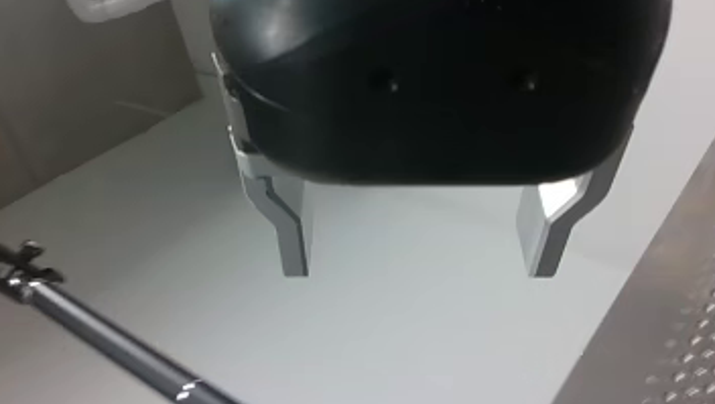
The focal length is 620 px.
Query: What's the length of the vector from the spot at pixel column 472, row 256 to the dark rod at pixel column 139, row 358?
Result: approx. 1.17 m
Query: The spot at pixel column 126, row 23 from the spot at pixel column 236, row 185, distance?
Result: approx. 0.80 m
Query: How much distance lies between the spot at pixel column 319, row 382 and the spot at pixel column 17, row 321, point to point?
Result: approx. 0.92 m
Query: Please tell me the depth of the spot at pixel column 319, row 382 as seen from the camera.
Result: approx. 1.35 m
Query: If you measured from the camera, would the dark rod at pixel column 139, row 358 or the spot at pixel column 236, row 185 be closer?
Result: the dark rod at pixel column 139, row 358
